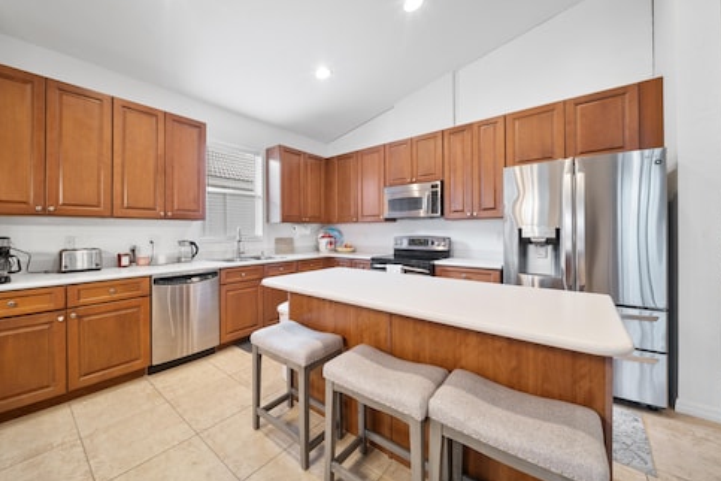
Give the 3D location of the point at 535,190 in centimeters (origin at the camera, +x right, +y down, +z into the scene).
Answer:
(139, -42, 274)

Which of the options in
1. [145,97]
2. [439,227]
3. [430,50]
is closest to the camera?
[145,97]

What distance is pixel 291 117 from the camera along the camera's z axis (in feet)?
13.0

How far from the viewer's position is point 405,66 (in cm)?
347

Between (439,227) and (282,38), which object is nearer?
(282,38)

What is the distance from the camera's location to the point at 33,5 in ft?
5.92

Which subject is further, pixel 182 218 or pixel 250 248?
pixel 250 248

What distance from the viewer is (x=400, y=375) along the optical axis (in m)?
1.29

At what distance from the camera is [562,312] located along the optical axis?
1.32m

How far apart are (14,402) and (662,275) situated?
4301 millimetres

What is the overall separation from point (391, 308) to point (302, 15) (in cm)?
250

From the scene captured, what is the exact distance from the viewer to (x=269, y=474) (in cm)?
152

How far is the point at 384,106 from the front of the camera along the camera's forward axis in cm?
426

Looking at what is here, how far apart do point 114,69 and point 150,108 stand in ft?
1.83

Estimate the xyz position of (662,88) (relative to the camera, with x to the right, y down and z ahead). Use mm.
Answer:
(2188, -1138, 2574)

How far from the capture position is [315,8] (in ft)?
7.85

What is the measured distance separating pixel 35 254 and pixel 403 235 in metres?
3.85

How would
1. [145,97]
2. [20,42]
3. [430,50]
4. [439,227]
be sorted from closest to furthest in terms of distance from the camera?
1. [20,42]
2. [145,97]
3. [430,50]
4. [439,227]

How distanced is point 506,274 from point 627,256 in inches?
30.2

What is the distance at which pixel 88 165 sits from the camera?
2.17m

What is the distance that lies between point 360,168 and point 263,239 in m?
1.69

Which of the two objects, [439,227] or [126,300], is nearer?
[126,300]

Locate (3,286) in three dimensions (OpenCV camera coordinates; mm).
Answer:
(-2230, 282, 1607)
